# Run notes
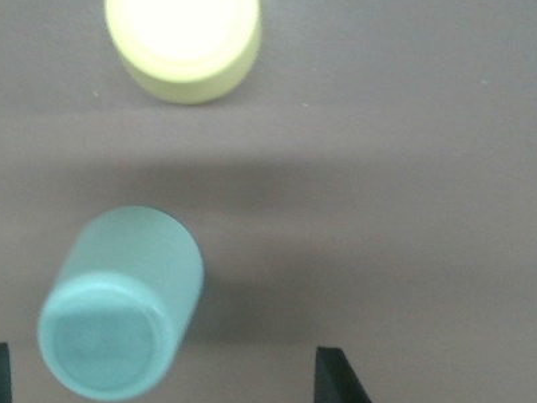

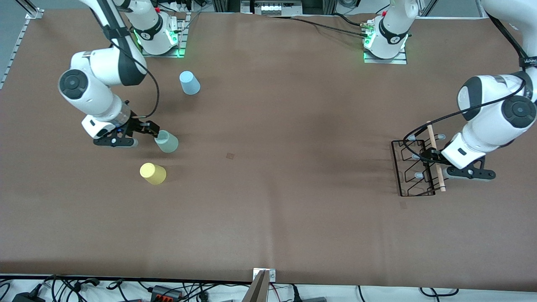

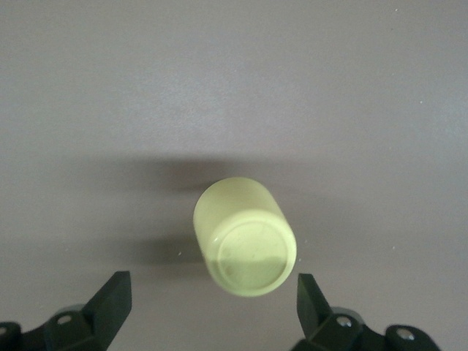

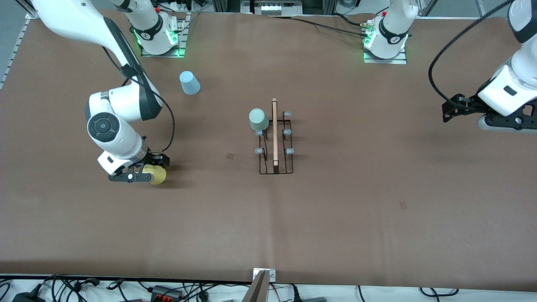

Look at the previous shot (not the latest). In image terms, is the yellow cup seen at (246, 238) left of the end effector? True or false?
false
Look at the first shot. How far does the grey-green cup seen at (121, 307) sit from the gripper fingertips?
That's about 4.4 cm.
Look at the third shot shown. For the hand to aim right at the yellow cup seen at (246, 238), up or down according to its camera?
Up from the camera's view.
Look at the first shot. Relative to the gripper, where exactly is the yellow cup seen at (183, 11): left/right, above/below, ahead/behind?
0.5 cm right, 11.4 cm up and 3.7 cm forward in the gripper frame.
